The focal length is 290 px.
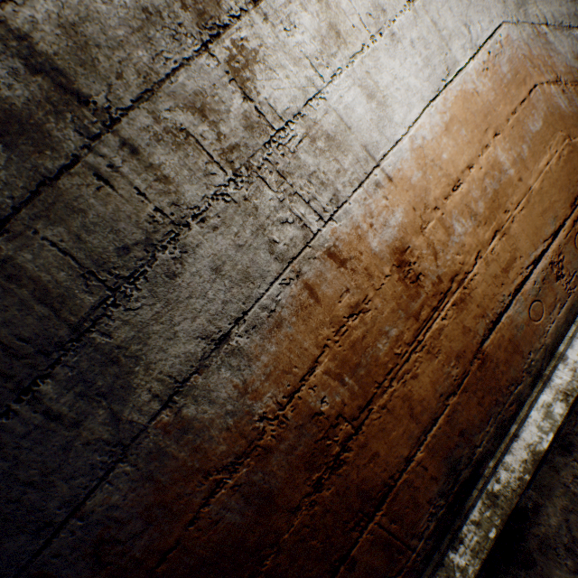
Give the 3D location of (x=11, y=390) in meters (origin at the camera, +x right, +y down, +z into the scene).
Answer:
(-0.77, 0.28, 0.80)

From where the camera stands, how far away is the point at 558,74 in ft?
4.84

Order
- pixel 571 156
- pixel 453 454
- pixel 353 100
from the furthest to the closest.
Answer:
1. pixel 571 156
2. pixel 453 454
3. pixel 353 100

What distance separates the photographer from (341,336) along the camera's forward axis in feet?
3.72

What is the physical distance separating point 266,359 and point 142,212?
2.07 ft

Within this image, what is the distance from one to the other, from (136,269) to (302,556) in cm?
124

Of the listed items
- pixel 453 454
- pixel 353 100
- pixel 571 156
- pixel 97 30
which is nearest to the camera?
pixel 97 30

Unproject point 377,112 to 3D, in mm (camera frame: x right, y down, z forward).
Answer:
(351, -697, 1141)

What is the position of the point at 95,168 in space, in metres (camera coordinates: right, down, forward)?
(-0.56, -0.35, 0.83)

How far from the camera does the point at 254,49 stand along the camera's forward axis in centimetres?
96

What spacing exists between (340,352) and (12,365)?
1.03 meters

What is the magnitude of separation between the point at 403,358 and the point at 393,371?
70 millimetres

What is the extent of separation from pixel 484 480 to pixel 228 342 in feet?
4.73

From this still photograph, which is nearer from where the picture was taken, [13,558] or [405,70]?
[13,558]

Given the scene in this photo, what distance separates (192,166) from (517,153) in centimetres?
152

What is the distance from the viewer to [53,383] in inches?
32.8

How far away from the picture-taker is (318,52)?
1047 mm

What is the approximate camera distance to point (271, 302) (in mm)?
1034

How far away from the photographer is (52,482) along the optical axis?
2.77 ft

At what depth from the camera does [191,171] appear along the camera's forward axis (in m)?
0.93

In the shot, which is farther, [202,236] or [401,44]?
[401,44]

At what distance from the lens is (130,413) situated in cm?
90

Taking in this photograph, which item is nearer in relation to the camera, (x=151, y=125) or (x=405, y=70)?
(x=151, y=125)
